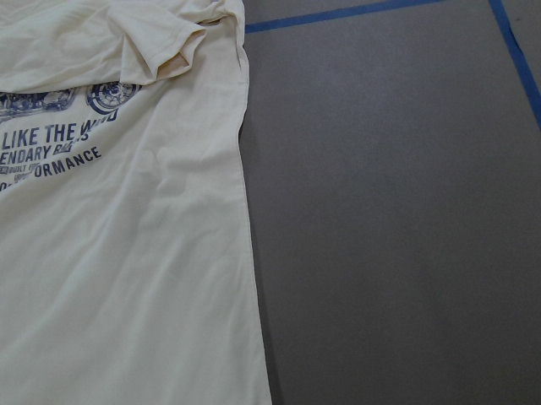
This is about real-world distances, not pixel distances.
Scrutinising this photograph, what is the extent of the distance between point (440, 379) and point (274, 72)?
0.260 metres

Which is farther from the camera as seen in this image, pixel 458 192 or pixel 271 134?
pixel 271 134

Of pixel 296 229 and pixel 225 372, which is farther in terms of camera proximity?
pixel 296 229

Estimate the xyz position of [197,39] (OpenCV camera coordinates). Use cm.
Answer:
(-6.4, -14.1, 33.9)

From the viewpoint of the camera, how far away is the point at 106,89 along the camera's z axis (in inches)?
13.66

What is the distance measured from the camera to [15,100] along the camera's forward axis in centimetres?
35.3

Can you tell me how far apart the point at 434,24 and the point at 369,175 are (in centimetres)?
15.3

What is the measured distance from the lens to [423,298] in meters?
0.255

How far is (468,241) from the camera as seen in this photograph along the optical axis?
0.265 m

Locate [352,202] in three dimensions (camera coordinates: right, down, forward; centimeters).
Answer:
(5.9, 0.1, 28.5)

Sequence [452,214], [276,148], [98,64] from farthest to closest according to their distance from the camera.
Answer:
[98,64], [276,148], [452,214]

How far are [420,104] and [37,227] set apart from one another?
313mm

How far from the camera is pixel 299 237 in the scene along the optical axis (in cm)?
28.0

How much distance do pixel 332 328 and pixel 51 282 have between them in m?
0.205

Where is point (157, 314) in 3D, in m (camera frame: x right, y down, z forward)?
(-0.078, 0.078, 0.269)

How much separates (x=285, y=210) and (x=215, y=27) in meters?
0.189

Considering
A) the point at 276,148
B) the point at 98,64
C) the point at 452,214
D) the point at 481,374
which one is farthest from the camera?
the point at 98,64

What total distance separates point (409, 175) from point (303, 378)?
16.0 cm

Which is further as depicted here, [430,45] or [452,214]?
[430,45]

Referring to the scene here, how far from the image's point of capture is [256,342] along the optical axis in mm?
256

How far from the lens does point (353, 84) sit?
320mm

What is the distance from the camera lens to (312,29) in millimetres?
346

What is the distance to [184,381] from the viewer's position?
9.90 inches
